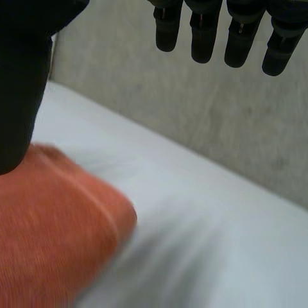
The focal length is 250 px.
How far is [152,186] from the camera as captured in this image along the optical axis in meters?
0.42

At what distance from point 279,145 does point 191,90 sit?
250 mm

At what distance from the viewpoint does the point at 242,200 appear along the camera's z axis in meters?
0.49

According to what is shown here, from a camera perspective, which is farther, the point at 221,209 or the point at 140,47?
the point at 140,47

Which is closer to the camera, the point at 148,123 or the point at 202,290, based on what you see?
the point at 202,290

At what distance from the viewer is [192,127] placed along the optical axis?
66.4cm

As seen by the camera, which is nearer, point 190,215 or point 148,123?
point 190,215

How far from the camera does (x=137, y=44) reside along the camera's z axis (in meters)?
0.71

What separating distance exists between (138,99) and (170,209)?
43.9 cm

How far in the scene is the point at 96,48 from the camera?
0.78 m

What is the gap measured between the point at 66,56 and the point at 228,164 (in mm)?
631

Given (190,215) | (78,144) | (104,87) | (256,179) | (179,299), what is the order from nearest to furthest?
1. (179,299)
2. (190,215)
3. (78,144)
4. (256,179)
5. (104,87)

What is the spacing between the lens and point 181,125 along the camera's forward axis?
679 millimetres

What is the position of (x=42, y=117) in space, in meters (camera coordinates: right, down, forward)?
(-0.244, -0.079, 0.551)

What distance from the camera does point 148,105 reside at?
71.7 cm

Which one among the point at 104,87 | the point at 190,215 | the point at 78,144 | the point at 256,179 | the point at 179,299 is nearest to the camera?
the point at 179,299

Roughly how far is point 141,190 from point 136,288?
17.9 centimetres

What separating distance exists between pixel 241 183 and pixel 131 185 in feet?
0.97

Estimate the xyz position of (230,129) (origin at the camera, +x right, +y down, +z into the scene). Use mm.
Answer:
(188, -59, 616)

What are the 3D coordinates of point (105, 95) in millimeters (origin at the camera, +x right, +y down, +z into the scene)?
(-148, -181, 787)

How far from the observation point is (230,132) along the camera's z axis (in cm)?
61.8

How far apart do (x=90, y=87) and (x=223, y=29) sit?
1.442ft

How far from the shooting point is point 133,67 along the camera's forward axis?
0.72 m
